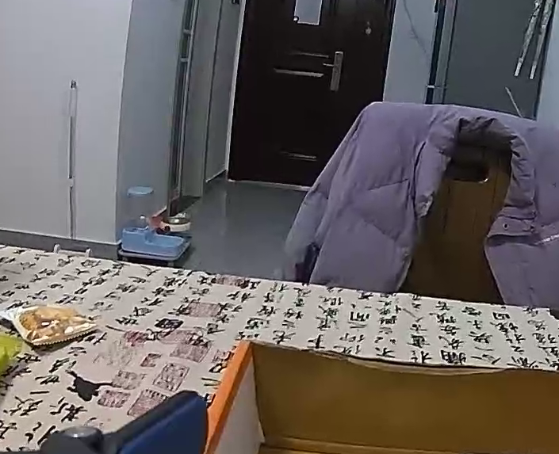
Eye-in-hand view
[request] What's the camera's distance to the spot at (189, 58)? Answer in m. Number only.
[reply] 3.684
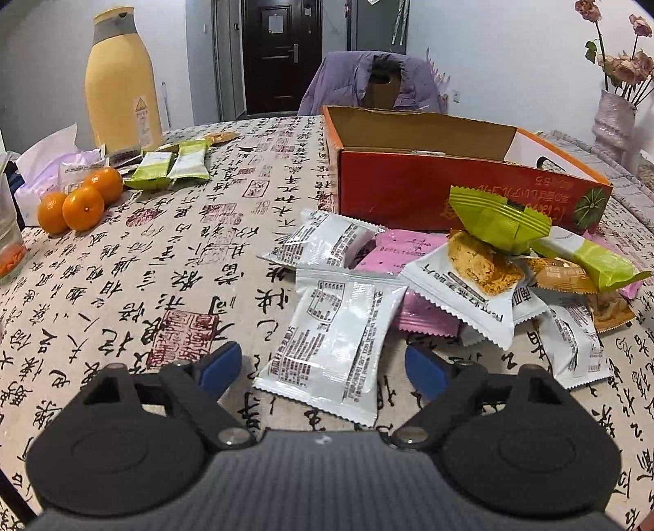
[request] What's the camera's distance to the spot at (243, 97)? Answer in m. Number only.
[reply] 4.028
